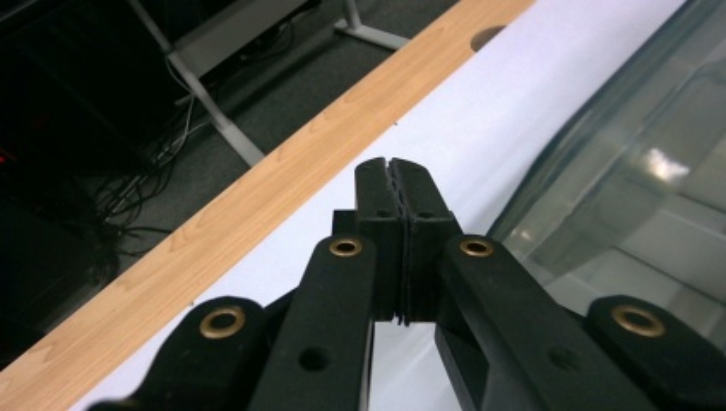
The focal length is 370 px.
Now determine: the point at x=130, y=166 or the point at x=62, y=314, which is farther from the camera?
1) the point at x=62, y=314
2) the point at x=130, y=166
2
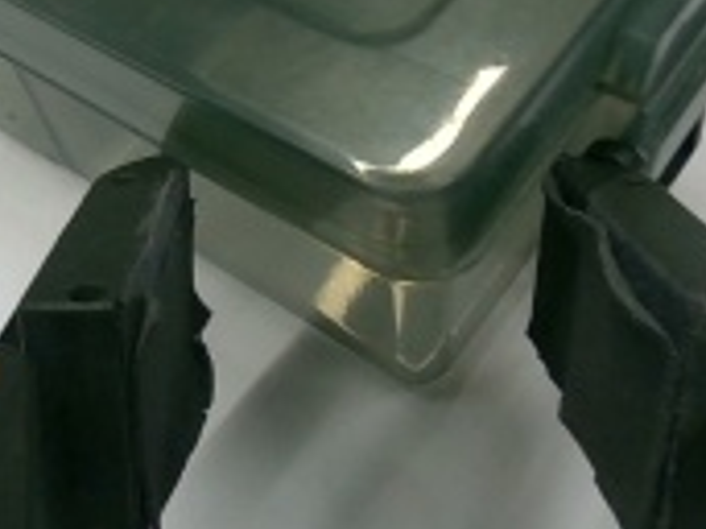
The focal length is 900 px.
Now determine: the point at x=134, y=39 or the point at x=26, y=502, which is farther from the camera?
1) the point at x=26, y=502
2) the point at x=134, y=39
2
